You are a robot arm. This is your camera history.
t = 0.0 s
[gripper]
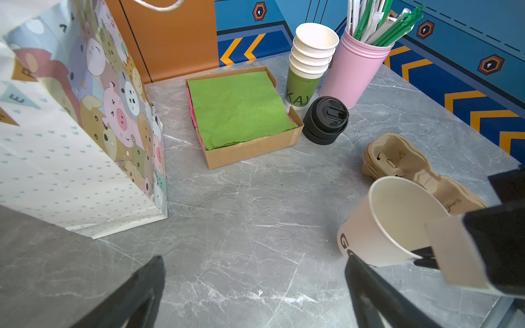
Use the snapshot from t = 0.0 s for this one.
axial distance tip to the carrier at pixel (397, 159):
28.0 cm
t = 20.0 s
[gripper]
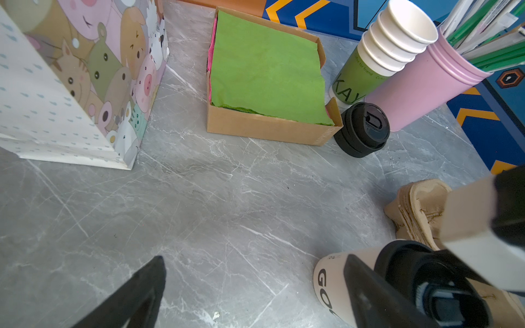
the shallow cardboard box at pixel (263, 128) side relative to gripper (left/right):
right
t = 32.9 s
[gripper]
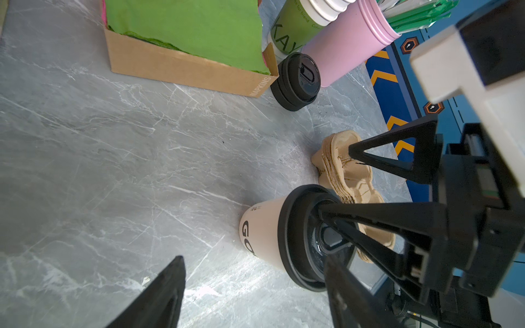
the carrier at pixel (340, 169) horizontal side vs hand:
right
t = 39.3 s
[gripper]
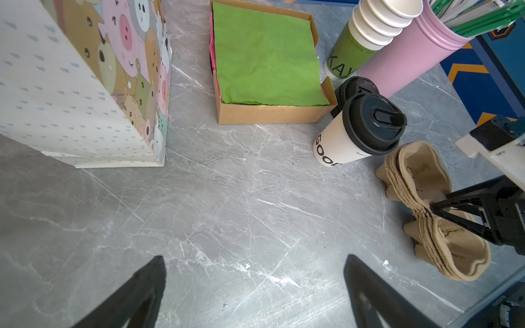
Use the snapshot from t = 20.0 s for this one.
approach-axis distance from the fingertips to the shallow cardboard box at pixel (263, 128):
20.3 cm
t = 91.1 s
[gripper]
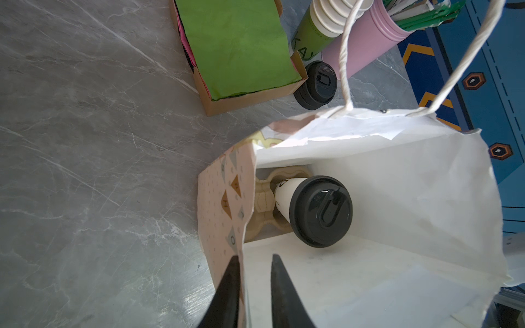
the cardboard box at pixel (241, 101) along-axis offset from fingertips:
28.1 cm
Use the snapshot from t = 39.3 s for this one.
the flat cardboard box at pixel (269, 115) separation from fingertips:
25.2 cm
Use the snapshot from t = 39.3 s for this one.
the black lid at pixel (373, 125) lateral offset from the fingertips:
right 15.4 cm
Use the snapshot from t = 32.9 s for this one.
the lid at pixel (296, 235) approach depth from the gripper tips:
5.0 cm
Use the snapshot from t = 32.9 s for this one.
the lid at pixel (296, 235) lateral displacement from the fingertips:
right 3.3 cm
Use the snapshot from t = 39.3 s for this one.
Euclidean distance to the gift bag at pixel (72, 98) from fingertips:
15.9 cm
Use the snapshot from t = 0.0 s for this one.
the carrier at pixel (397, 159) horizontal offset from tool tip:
right 29.4 cm
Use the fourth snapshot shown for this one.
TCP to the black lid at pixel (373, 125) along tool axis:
17.3 cm
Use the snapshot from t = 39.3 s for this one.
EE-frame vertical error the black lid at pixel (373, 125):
up 1.8 cm
